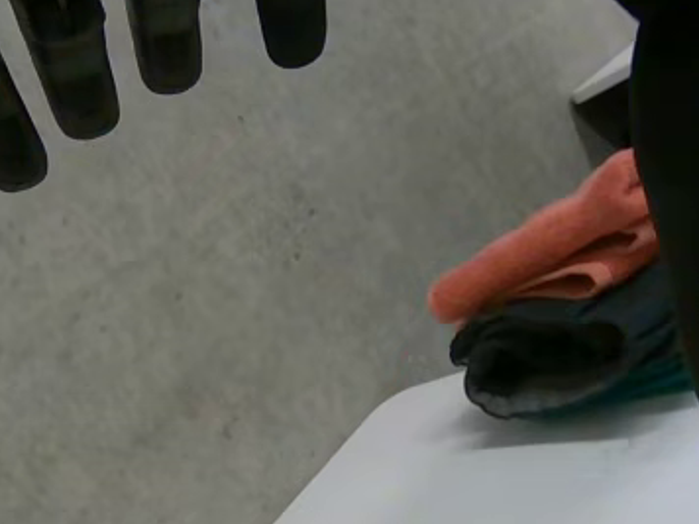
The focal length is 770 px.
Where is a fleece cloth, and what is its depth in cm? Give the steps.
Location: (538, 356)
Opposite edges: (555, 300), (578, 408)
Span in pixels = sqrt((578 - 555)^2 + (408 - 300)^2) = 110 px
Actual span ≈ 8.3 cm
Distance = focal length * actual span / span in pixels = 770 * 8.3 / 110 = 58.1 cm
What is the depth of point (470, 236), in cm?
122.1
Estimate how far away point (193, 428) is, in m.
0.771
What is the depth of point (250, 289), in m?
0.872
